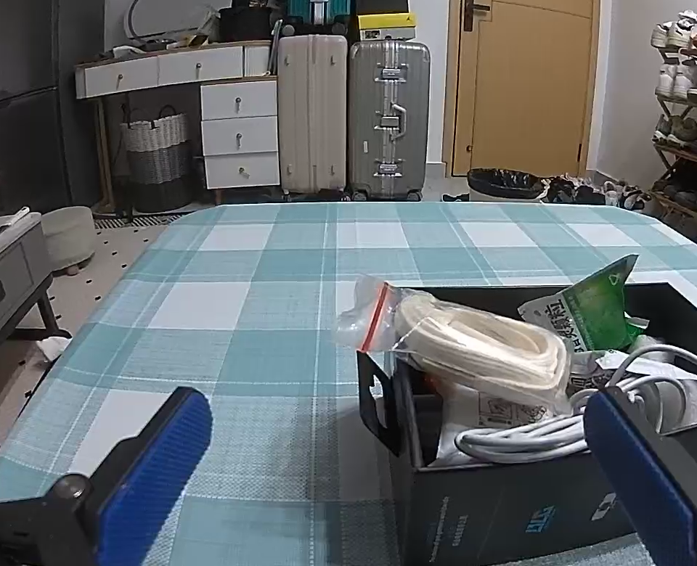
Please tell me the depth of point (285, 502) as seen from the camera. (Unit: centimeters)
around 19.0 cm
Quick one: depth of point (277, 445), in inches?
around 8.8 in
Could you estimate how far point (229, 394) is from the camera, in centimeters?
around 25.8 cm
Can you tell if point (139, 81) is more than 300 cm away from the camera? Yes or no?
no
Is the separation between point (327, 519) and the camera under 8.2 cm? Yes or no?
no
